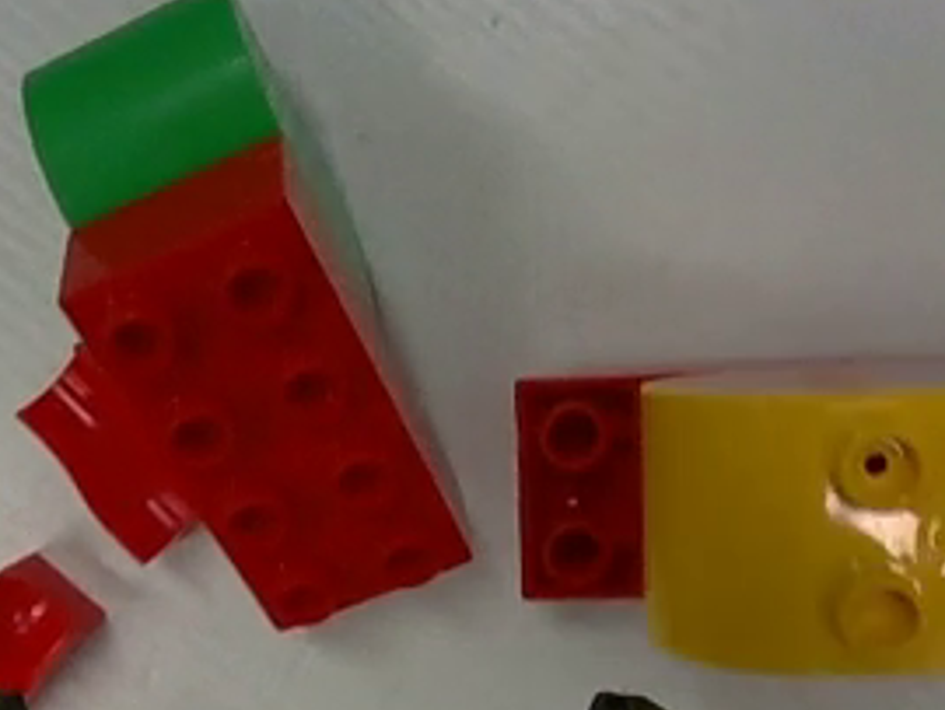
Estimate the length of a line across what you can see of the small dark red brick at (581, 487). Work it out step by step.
True size ≈ 3.0 cm
Endpoints: (581, 379), (581, 599)
Size in pixels = 599 - 379 = 220 px
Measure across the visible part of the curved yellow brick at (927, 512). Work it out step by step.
True size ≈ 3.1 cm
Endpoints: (926, 382), (930, 672)
Size in pixels = sqrt((930 - 926)^2 + (672 - 382)^2) = 290 px
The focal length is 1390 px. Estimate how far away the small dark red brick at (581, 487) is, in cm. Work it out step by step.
Distance = focal length * true size / size in pixels = 1390 * 3.0 / 220 = 19.0 cm
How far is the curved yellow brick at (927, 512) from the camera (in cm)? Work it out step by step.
Distance = focal length * true size / size in pixels = 1390 * 3.1 / 290 = 14.9 cm
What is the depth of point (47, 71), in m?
0.185
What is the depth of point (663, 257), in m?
0.200
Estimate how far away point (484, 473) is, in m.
0.210
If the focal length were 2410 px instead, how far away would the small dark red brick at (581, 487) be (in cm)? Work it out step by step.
Distance = focal length * true size / size in pixels = 2410 * 3.0 / 220 = 32.9 cm
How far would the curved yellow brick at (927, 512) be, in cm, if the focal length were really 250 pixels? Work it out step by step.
Distance = focal length * true size / size in pixels = 250 * 3.1 / 290 = 2.7 cm
